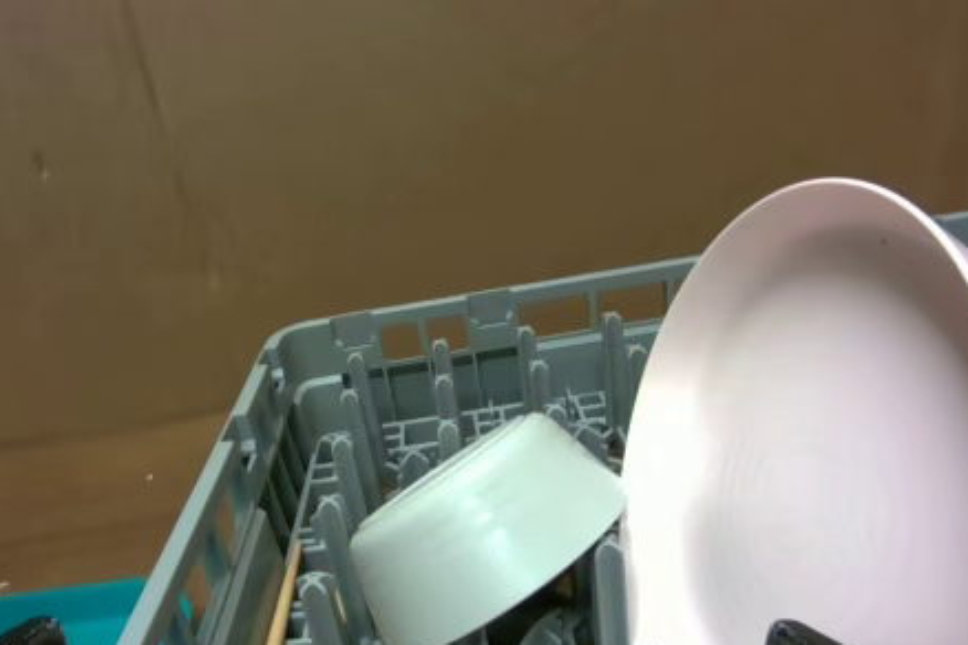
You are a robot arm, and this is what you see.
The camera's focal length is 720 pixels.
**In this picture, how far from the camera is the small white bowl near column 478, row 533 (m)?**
approximately 0.238 m

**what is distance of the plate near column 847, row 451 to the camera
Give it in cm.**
approximately 21.0 cm

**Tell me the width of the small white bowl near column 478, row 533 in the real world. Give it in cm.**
approximately 5.3 cm

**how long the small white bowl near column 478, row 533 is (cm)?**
approximately 9.8 cm

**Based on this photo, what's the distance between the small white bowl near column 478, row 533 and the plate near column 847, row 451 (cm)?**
approximately 11.4 cm

